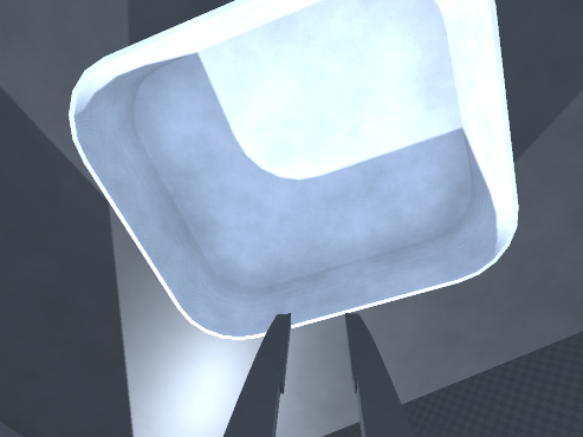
Prompt: does the bin at 312,141 sit further than 0.5 m away from the lens
Response: nope

Prompt: Quick one: depth of the point at 7,7?
Response: about 0.312 m

Prompt: Distance from camera to the point at 36,44 minus distance to the point at 578,5: what is it?
Response: about 0.059 m

Prompt: The point at 306,90 — depth?
Response: about 0.310 m

Prompt: Quick one: depth of the point at 27,332?
Response: about 0.464 m

Prompt: At what distance from the camera does the point at 193,249 appear?
Response: about 0.372 m

